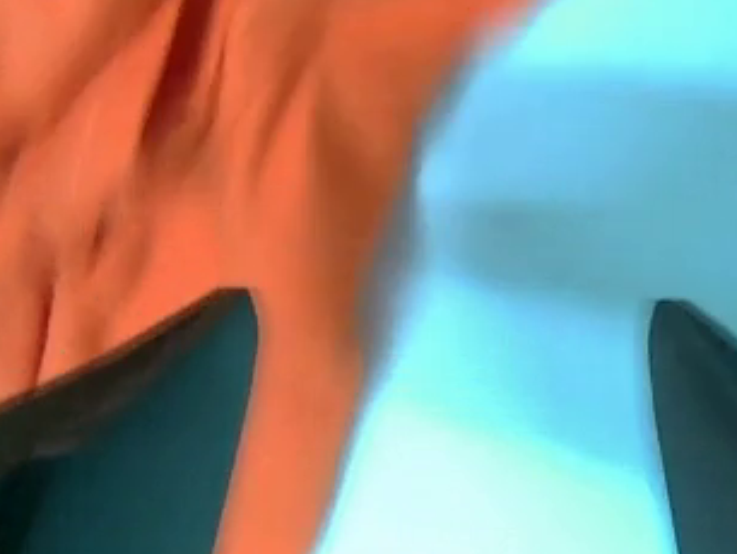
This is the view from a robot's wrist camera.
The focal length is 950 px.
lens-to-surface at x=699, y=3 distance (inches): 6.2
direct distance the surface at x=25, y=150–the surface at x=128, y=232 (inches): 1.3
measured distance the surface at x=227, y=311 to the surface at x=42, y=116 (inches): 4.8
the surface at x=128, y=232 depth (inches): 9.6
